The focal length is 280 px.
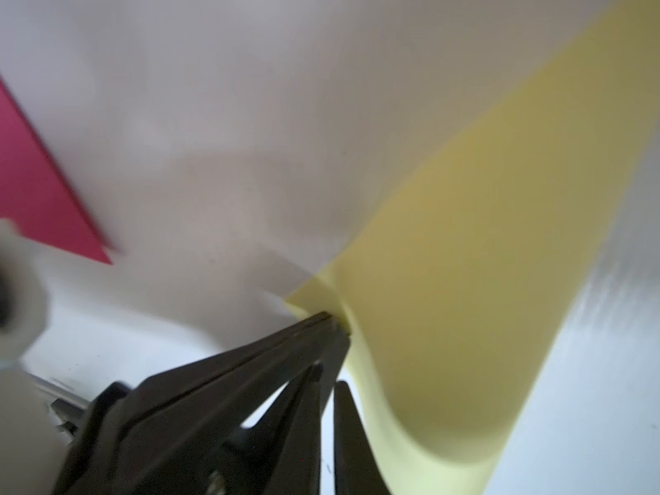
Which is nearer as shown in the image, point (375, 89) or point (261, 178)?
point (375, 89)

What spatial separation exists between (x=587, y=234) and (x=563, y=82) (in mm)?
39

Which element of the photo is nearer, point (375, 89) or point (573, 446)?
point (375, 89)

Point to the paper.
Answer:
[478, 257]

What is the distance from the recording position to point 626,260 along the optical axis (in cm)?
7.9

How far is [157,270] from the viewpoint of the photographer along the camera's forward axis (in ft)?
0.49

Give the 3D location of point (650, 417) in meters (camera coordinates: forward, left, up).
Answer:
(0.097, -0.107, -0.053)

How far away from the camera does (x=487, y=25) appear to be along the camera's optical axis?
0.07 metres

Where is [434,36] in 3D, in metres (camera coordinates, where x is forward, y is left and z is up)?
(0.070, -0.026, 0.050)

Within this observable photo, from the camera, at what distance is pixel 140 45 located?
0.09 metres

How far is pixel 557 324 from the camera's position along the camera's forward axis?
0.09 meters

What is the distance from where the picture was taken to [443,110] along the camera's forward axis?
76mm

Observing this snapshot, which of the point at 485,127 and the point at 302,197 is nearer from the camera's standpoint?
the point at 485,127

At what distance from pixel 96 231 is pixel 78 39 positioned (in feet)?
0.30

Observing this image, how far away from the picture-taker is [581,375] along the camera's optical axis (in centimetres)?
9.8

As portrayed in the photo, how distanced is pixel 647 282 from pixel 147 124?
0.17 meters

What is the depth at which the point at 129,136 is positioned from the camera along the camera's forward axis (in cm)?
11.4

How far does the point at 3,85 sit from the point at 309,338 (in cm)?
18.2
